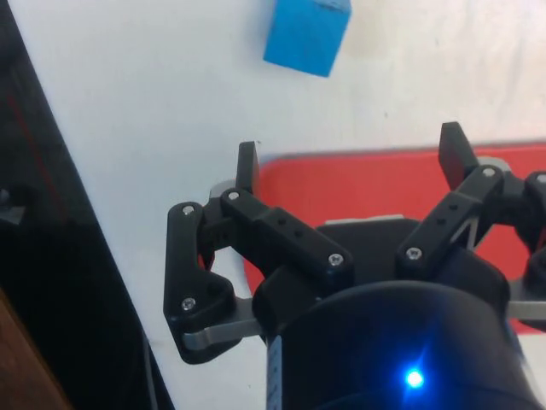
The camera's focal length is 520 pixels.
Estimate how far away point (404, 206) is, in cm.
49.8
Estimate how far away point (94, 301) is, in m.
2.08
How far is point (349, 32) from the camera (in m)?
0.40
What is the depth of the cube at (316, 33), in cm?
35.6
